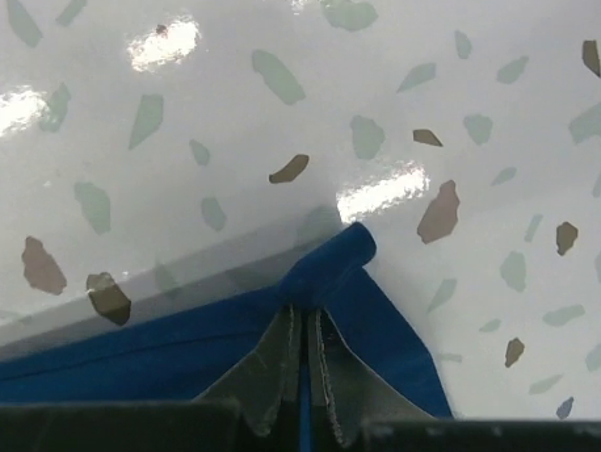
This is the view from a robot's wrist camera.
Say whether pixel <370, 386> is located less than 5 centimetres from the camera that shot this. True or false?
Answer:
False.
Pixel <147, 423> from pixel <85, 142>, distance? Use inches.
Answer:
5.5 inches.
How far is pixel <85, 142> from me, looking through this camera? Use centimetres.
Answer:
15.7 centimetres.
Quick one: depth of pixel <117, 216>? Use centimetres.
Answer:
16.5 centimetres.
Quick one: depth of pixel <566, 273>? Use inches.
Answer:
7.4 inches.
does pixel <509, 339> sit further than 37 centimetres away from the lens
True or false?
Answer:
False.
